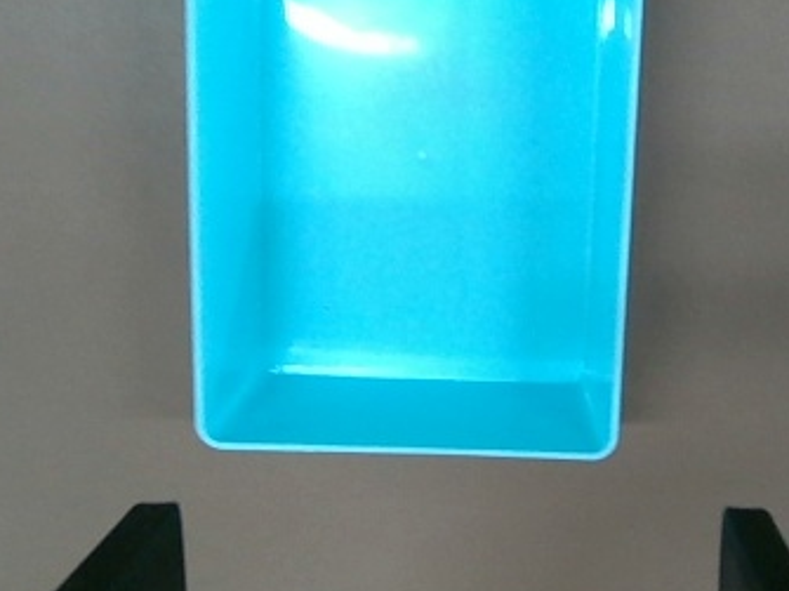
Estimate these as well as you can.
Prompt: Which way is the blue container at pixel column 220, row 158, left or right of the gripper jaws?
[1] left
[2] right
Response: 1

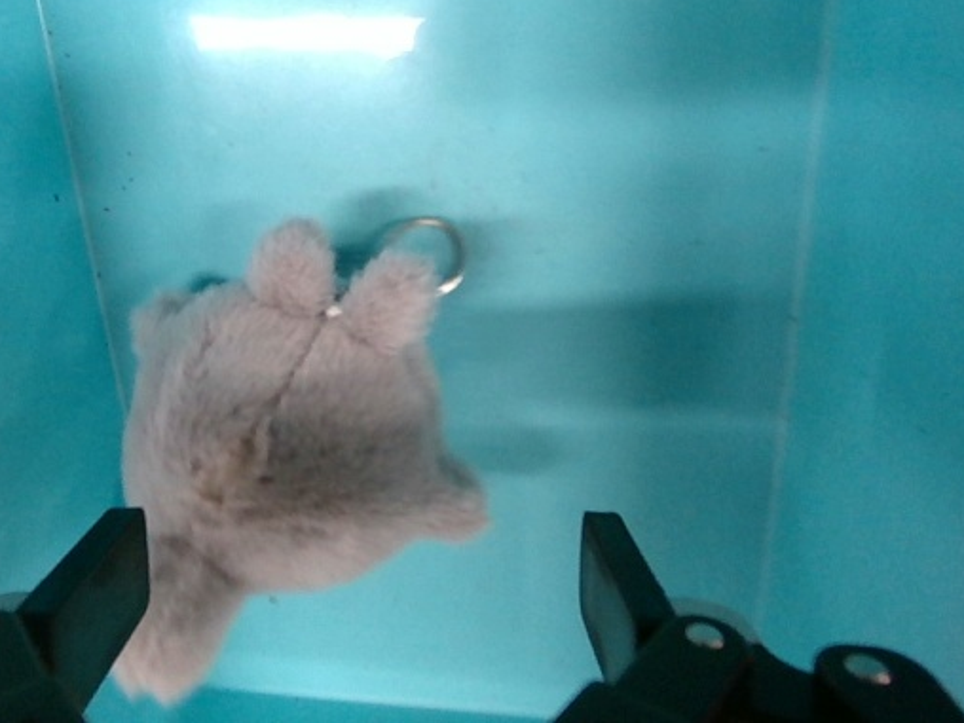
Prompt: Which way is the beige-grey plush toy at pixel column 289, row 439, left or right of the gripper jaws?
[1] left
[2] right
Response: 1

